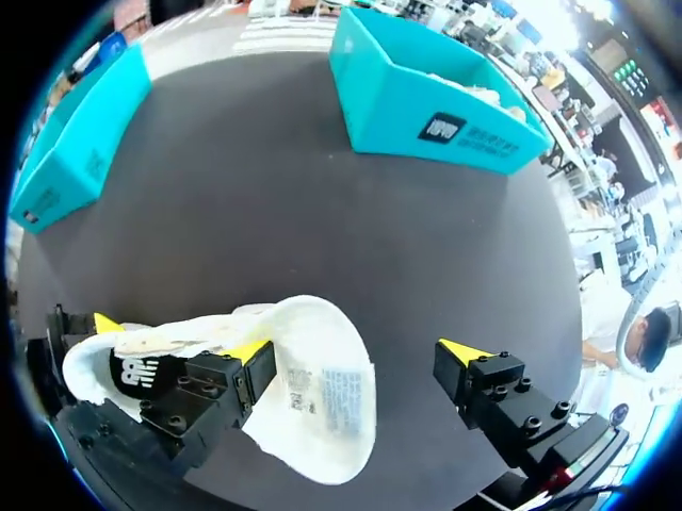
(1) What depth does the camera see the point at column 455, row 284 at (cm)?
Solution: 27.6
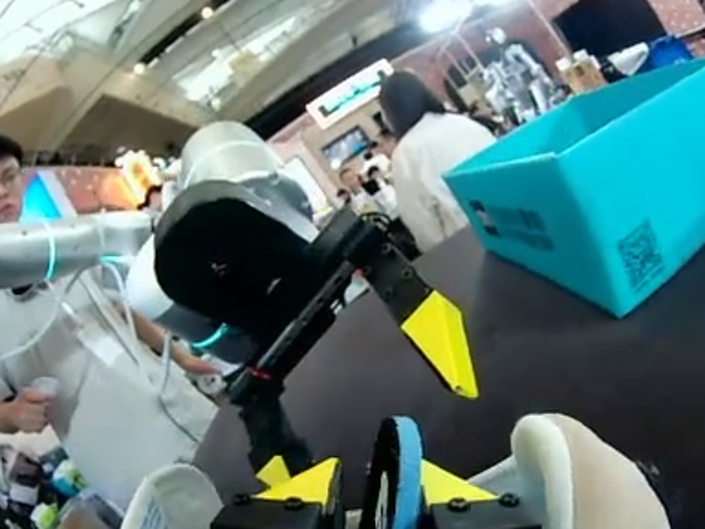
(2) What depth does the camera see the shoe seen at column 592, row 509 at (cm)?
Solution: 6.6
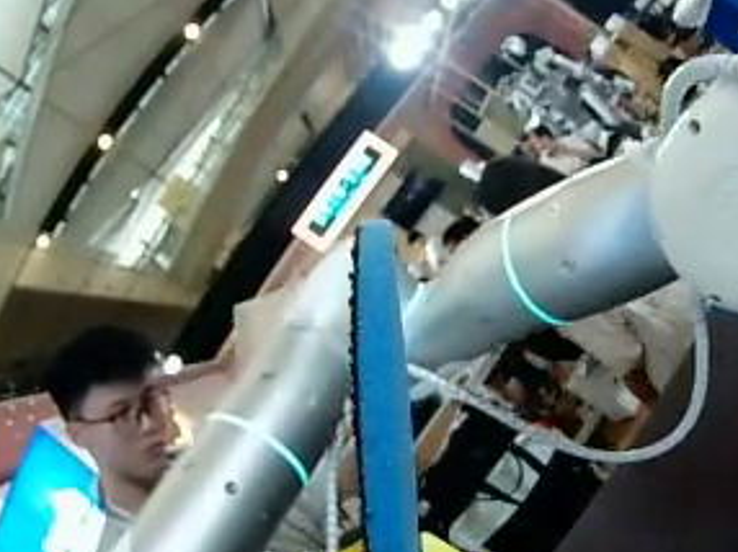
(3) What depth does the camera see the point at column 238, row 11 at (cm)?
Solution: 593.9
